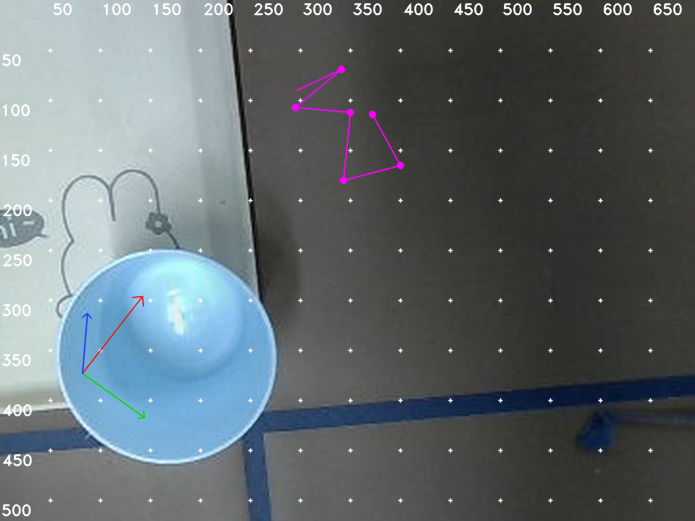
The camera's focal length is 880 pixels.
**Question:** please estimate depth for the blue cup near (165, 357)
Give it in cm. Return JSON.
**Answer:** {"answer_cm": 36.3}

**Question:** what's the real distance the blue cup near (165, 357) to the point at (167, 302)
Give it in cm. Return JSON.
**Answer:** {"answer_cm": 2.3}

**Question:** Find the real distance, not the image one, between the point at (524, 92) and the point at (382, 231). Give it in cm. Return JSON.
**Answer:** {"answer_cm": 8.1}

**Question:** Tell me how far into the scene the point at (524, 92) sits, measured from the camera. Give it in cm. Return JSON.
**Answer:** {"answer_cm": 37.8}

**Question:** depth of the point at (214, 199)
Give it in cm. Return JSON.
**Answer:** {"answer_cm": 36.9}

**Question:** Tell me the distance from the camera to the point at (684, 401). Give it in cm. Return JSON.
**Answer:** {"answer_cm": 40.3}

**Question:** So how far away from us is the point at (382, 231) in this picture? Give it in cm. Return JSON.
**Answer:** {"answer_cm": 37.9}

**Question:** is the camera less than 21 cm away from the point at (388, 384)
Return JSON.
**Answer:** {"answer": false}

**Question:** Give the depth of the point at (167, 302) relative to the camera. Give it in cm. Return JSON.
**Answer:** {"answer_cm": 36.3}

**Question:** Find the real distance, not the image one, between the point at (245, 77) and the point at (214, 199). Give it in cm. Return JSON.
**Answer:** {"answer_cm": 5.2}

